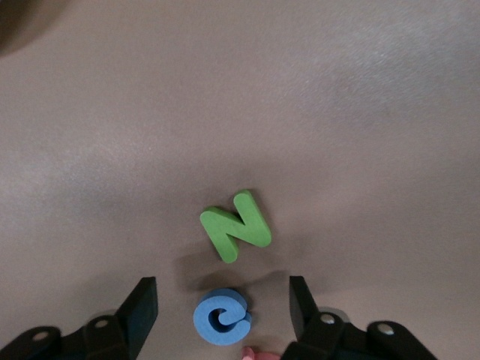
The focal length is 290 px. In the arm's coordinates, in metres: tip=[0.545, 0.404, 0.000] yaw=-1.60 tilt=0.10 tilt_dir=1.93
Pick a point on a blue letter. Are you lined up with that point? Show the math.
Blue letter: at (219, 316)
Spot straight below the gripper: (223, 283)
Offset right in the image ~ -0.002 m
Offset up in the image ~ -0.018 m
Image right, in the arm's axes = (cos(yaw), sin(yaw)) = (cos(-1.60), sin(-1.60)) = (-0.029, -1.000)
Image up, in the arm's axes = (-sin(yaw), cos(yaw)) = (1.000, -0.029)
Move = offset right * image right + offset up * image up = -0.002 * (-0.029, -1.000) + (-0.018) * (1.000, -0.029) = (-0.018, 0.003) m
Target = tip + move = (0.545, 0.404) + (-0.018, 0.003) = (0.527, 0.407) m
Length of the move = sqrt((-0.018)**2 + 0.003**2) = 0.018 m
Lined up (within 0.02 m)? 0.018 < 0.02, so yes
